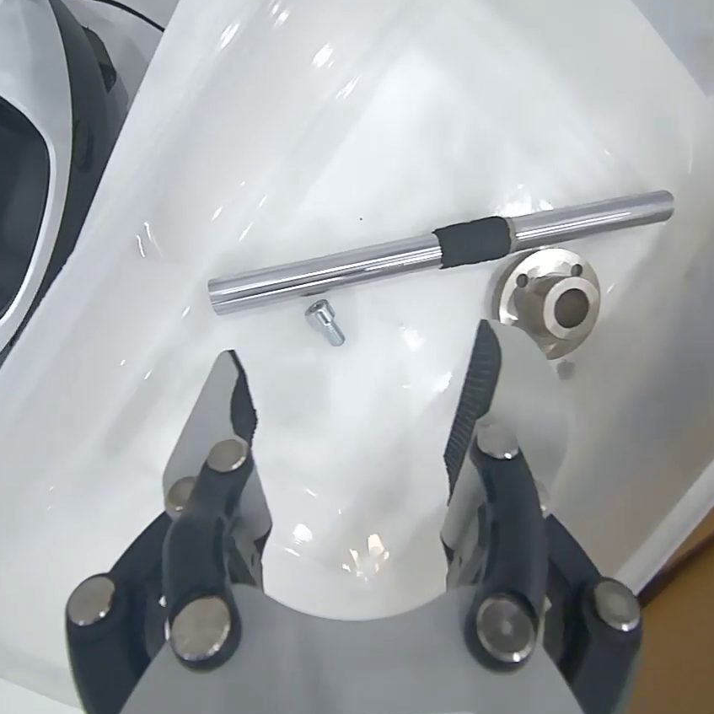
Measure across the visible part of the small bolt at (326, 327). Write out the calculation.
Actual size ≈ 2.4 cm
Opposite edges: (314, 303), (336, 346)
Size in the image = √((336 - 314)² + (346 - 303)²) = 48 px
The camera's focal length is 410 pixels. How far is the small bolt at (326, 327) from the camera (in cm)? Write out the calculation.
Distance = focal length · actual size / size in the image = 410 · 2.4 / 48 = 20.5 cm
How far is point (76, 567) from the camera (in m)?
0.201
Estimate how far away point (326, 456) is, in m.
0.219
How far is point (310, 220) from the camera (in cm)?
18.9
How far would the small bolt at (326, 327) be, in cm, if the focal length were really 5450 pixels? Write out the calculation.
Distance = focal length · actual size / size in the image = 5450 · 2.4 / 48 = 272.5 cm
